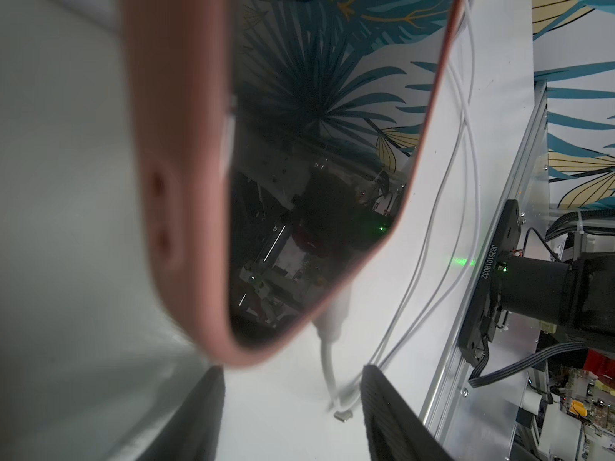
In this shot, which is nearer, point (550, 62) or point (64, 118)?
point (64, 118)

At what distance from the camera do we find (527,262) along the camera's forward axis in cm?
30.9

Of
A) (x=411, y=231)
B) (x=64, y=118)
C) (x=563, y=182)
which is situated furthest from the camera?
(x=563, y=182)

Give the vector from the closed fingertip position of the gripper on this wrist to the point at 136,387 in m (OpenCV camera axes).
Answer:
(-0.049, -0.003, -0.016)

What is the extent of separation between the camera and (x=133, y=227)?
74 mm

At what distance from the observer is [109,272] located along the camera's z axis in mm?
71

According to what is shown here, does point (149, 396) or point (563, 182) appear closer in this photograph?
point (149, 396)

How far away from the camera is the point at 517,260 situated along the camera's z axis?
1.040 ft

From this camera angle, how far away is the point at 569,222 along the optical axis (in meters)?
0.572

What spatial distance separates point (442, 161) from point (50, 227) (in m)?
0.232

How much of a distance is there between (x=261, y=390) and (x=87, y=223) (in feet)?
0.305

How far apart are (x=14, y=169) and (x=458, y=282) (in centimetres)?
30.9

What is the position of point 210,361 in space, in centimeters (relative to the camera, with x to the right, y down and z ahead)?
(-3.7, 4.7, 9.6)

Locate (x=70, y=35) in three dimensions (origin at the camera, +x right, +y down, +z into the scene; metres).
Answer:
(-0.058, -0.045, 0.059)

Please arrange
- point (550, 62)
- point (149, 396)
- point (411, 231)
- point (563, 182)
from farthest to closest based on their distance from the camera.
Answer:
point (563, 182) > point (550, 62) > point (411, 231) > point (149, 396)

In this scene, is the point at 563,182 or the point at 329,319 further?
the point at 563,182

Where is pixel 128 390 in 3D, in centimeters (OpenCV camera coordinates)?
(-5.7, 4.7, 7.8)

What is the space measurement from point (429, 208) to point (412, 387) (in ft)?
0.464

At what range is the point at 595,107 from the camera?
1.411 feet

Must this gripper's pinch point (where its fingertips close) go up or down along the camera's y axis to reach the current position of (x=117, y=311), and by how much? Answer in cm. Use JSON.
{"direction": "up", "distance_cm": 2.7}

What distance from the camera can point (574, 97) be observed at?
43.2cm

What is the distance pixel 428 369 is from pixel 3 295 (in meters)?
0.282

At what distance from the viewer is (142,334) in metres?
0.079

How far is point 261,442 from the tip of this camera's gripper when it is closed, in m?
0.051

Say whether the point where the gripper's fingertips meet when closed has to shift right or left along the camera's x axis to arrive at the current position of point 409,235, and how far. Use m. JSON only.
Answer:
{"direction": "right", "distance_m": 0.078}

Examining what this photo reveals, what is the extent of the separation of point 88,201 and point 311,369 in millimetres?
120

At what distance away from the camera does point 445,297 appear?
25.0 cm
